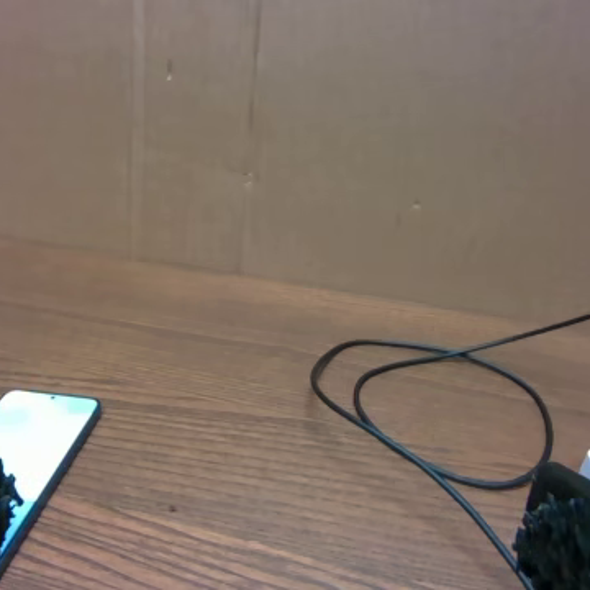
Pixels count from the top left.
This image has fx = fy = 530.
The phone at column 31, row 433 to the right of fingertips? no
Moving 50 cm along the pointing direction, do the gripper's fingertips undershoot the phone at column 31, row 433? no
